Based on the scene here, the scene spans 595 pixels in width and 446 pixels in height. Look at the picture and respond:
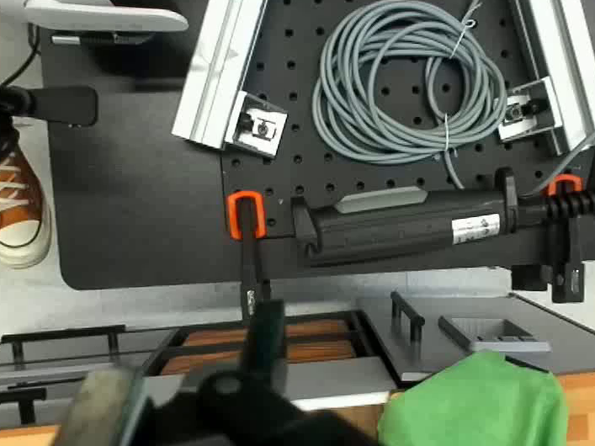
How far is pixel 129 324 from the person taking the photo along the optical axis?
125.4cm

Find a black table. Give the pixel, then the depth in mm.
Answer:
(149, 244), 588 mm

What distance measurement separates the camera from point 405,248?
52.3 centimetres

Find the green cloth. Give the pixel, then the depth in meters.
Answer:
(477, 406), 0.656 meters

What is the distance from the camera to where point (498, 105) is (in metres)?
0.561

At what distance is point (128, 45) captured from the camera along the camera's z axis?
58.5 cm

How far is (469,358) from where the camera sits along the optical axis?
0.674 m

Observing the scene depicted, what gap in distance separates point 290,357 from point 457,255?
1.385ft

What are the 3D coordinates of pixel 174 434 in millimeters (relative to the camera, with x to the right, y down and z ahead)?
(-22, 38, 110)

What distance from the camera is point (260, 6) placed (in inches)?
21.84

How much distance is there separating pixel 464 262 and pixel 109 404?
1.699 feet

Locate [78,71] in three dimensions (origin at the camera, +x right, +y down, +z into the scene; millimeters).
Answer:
(-197, -138, 589)

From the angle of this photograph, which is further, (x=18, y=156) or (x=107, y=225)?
(x=18, y=156)

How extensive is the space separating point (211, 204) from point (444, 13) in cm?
27.6

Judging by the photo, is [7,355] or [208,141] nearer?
[208,141]

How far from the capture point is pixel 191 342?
1.048 m

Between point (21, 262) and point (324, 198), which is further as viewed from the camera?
point (21, 262)

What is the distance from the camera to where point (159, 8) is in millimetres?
452

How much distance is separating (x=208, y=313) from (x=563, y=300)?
0.818 meters
